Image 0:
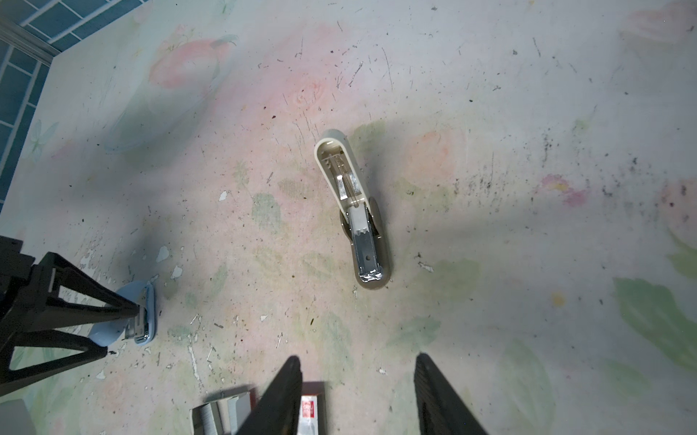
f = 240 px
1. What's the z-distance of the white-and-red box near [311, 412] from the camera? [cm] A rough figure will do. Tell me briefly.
The white-and-red box near [311, 412] sits about 18 cm away.
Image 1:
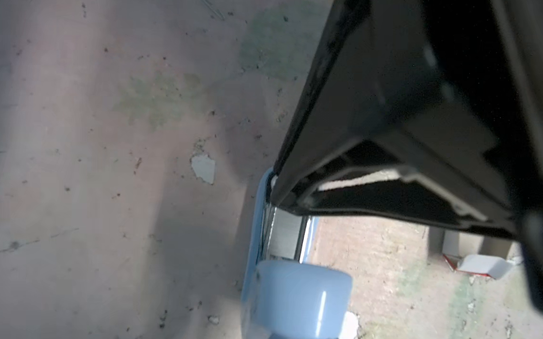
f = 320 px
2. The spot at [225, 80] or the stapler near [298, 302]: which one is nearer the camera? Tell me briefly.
The stapler near [298, 302] is closer.
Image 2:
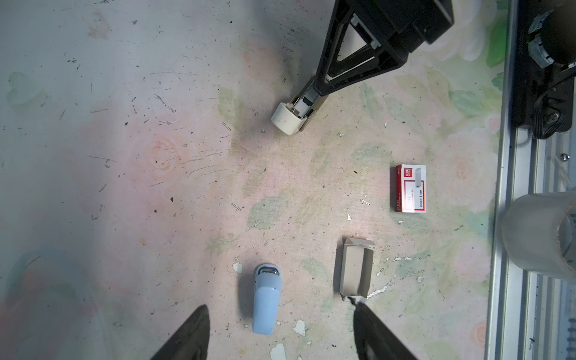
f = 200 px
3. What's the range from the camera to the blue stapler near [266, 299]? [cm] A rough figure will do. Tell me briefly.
It's 19 cm away.
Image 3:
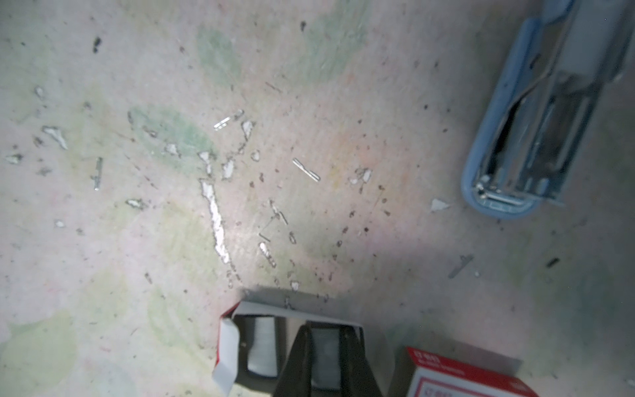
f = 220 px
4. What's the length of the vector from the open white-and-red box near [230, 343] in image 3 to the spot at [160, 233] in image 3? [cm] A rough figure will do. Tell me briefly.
About 5 cm, straight-line.
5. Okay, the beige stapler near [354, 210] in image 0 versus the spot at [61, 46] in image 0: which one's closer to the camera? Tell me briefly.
That would be the beige stapler near [354, 210] in image 0.
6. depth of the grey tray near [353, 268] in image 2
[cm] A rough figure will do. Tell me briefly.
That's 23 cm.
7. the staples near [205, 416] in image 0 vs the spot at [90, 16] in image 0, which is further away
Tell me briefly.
My answer is the spot at [90, 16] in image 0.
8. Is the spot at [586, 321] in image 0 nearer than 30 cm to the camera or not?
Yes
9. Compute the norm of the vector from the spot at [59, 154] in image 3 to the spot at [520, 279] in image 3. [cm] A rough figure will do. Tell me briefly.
My estimate is 19 cm.
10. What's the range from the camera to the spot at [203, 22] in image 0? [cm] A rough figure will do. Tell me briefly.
I'd say 37 cm.
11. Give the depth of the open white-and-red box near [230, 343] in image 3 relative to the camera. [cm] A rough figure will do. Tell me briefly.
Looks like 9 cm.
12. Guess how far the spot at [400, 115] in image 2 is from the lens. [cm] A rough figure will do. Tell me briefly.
25 cm from the camera.
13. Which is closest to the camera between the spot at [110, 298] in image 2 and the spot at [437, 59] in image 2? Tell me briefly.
That's the spot at [110, 298] in image 2.
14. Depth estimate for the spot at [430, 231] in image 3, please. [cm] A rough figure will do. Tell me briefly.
Roughly 9 cm from the viewpoint.
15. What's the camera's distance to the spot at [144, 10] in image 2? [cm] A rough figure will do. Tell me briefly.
Maybe 23 cm.
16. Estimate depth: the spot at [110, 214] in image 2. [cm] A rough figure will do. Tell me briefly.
22 cm from the camera.
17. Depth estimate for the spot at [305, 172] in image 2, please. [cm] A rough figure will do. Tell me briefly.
Depth: 23 cm.
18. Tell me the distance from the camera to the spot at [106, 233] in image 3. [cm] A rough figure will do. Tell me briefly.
Looks like 9 cm.
